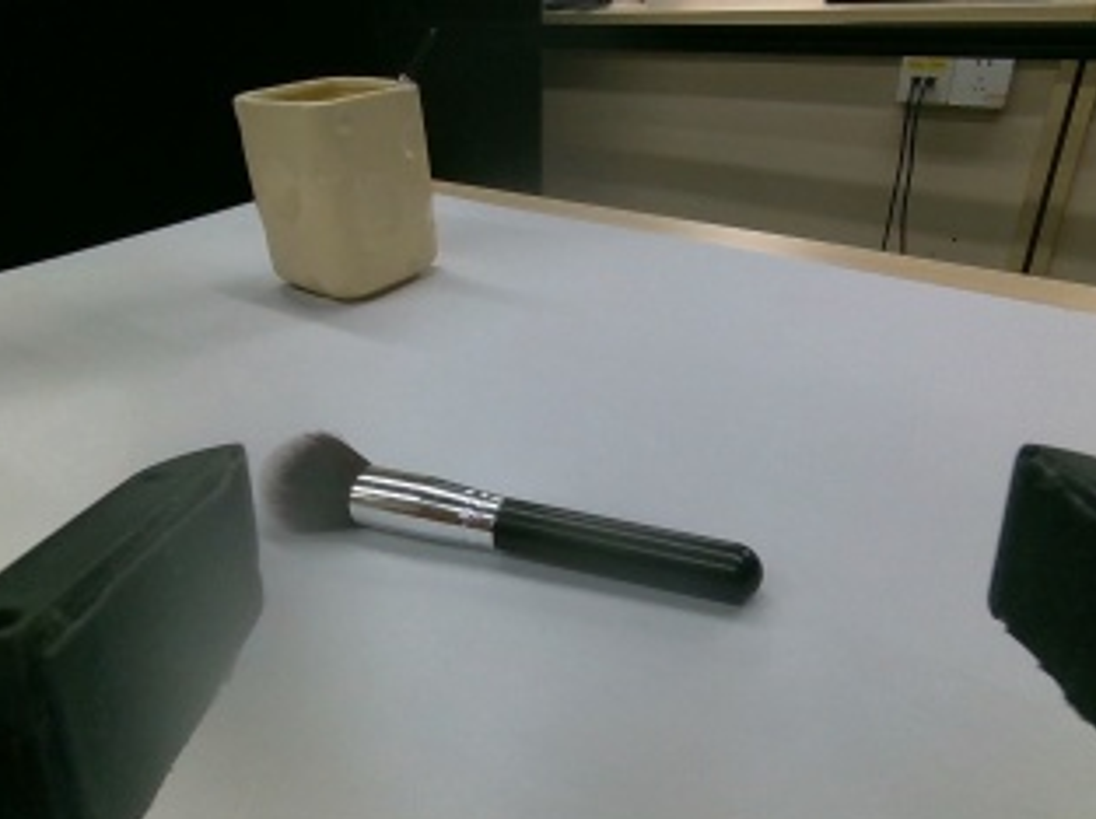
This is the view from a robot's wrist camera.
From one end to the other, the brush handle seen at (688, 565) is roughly 3.1 inches.
